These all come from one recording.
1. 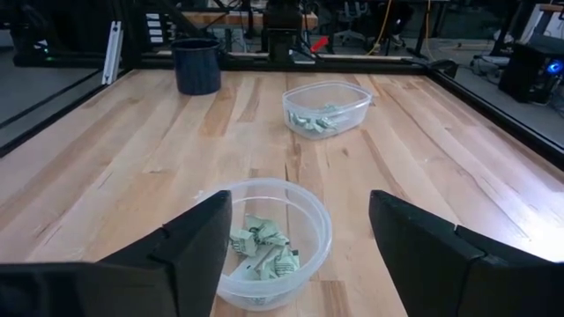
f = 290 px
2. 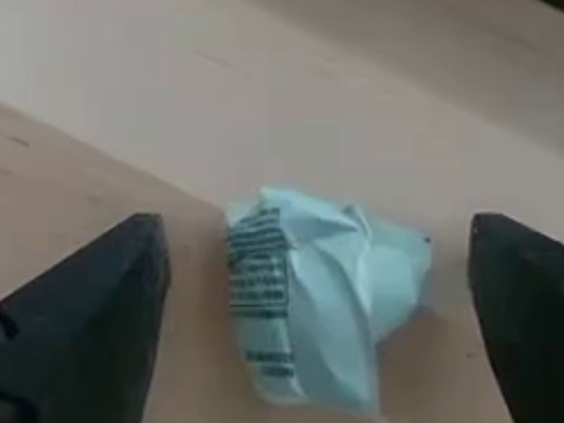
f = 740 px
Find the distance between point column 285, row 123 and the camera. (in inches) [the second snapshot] 4.1
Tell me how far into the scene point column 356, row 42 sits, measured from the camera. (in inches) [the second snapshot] 4.2
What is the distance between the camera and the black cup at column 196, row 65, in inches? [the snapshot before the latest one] 20.8
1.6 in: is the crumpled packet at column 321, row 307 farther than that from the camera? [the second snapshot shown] Yes
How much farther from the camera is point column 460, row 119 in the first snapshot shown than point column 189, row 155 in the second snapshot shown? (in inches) 15.5
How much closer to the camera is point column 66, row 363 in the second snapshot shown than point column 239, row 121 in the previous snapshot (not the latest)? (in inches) 15.7
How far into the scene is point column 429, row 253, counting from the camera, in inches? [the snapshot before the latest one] 2.9
